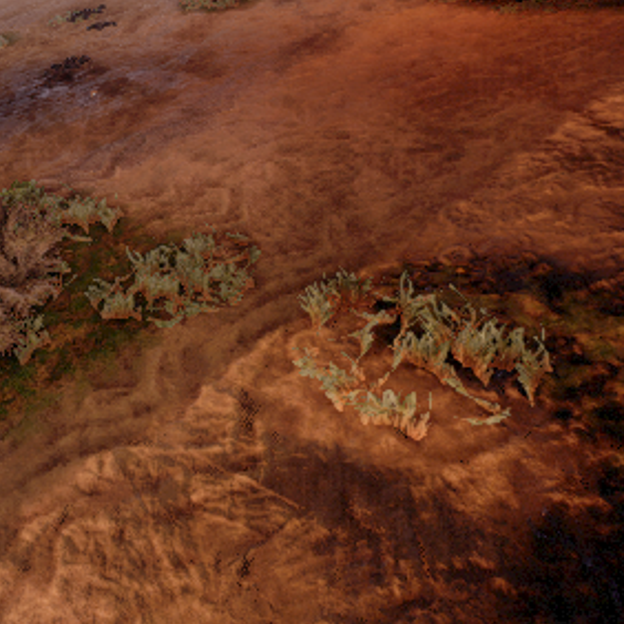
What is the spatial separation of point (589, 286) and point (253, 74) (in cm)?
422

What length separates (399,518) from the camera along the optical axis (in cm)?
285

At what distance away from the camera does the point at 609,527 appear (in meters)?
2.80

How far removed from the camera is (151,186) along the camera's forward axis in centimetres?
516

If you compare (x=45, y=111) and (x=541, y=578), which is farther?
(x=45, y=111)

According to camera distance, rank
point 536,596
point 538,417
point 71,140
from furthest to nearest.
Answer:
point 71,140
point 538,417
point 536,596

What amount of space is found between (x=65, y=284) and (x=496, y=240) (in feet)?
8.16

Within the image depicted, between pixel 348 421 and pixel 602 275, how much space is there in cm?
155

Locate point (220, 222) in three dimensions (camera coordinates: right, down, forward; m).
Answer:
(-0.62, -0.60, 4.63)

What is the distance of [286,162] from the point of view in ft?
17.0

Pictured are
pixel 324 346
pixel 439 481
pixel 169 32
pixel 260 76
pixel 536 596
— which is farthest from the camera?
pixel 169 32

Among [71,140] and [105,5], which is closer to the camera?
[71,140]

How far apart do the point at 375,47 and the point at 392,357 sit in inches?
178

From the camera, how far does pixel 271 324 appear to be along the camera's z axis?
3781mm

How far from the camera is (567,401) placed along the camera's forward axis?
10.6ft

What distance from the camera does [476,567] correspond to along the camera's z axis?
106 inches

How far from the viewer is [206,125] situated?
233 inches

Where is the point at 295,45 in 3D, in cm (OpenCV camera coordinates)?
(-18, -289, 738)

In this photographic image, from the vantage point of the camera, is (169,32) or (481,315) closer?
(481,315)

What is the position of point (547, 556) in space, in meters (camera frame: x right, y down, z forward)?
(0.73, 0.77, 2.73)

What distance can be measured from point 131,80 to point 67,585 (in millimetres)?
5813

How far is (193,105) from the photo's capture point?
6.38 m

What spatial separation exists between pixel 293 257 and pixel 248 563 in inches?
75.4
